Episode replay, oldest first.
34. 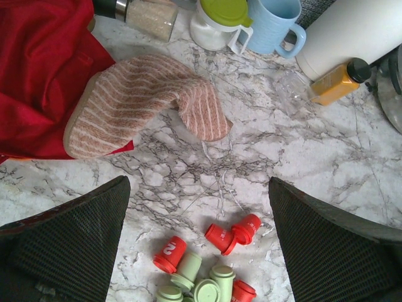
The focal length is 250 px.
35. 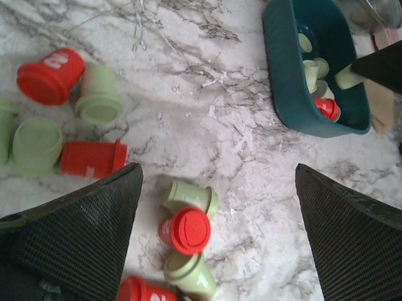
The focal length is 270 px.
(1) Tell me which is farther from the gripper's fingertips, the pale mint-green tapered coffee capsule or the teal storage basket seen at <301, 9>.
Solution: teal storage basket
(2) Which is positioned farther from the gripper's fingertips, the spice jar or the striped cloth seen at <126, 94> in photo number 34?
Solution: spice jar
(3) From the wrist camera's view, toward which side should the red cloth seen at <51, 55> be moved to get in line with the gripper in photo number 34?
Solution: right
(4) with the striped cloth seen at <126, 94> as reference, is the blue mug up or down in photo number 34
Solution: up
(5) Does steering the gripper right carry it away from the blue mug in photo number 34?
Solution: No.
